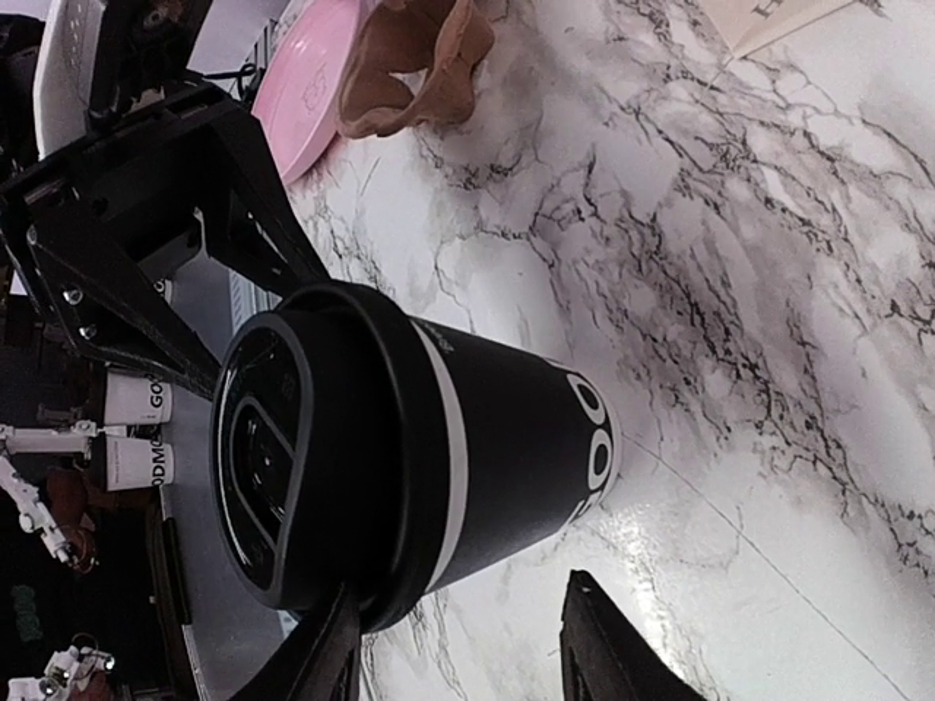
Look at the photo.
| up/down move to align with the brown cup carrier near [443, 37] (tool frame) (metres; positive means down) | -0.128 |
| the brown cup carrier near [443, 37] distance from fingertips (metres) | 0.229 |
